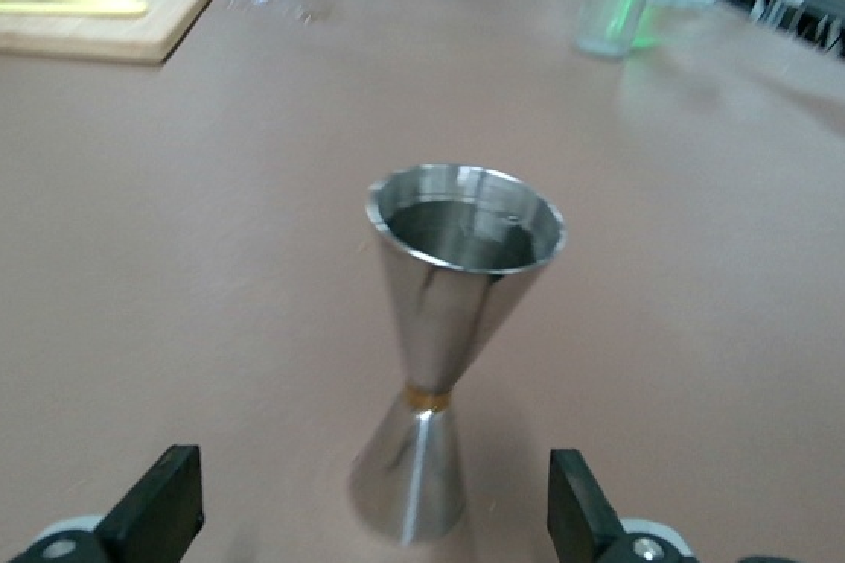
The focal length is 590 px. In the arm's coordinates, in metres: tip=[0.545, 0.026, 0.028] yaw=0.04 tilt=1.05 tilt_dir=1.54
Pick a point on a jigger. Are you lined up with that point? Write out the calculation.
Jigger: at (451, 337)
Where the gripper would land, going straight down: (377, 458)
Error right in the image ≈ 0.015 m
Error up in the image ≈ 0.004 m
Image right, in the arm's axes = (cos(yaw), sin(yaw)) = (cos(0.04), sin(0.04)) = (0.999, 0.040)
Image up, in the arm's axes = (-sin(yaw), cos(yaw)) = (-0.040, 0.999)
Move = error right * image right + error up * image up = 0.015 * (0.999, 0.040) + 0.004 * (-0.040, 0.999) = (0.015, 0.005) m
Target = tip + move = (0.545, 0.026) + (0.015, 0.005) = (0.560, 0.031) m
Distance to move = sqrt(0.015^2 + 0.005^2) = 0.016 m
Lined up (within 0.02 m)? 0.016 < 0.02, so yes
